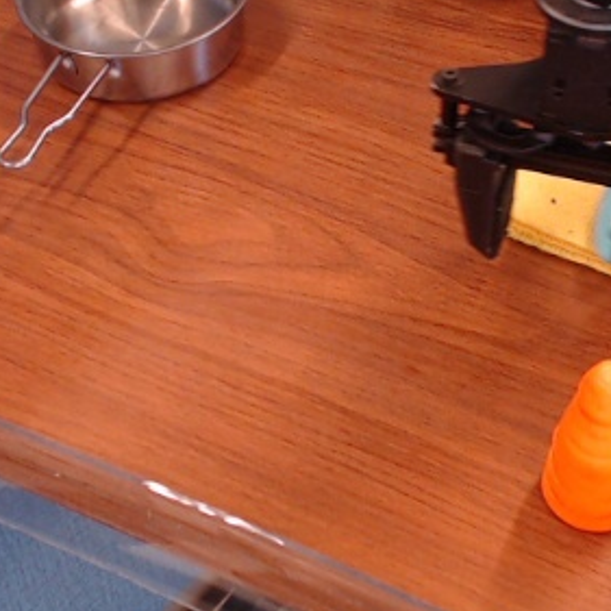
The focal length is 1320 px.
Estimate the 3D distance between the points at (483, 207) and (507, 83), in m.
0.044
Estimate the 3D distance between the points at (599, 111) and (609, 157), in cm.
2.7
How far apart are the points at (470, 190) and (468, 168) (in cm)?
0.9
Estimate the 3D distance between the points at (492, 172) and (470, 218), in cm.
2.4
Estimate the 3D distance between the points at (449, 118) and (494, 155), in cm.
2.1
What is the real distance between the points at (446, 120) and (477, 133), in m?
0.013
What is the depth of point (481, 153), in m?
0.429
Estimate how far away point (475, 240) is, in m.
0.458
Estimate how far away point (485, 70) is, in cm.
43.2
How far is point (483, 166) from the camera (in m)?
0.431
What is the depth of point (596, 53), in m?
0.390
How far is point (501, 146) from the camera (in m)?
0.433
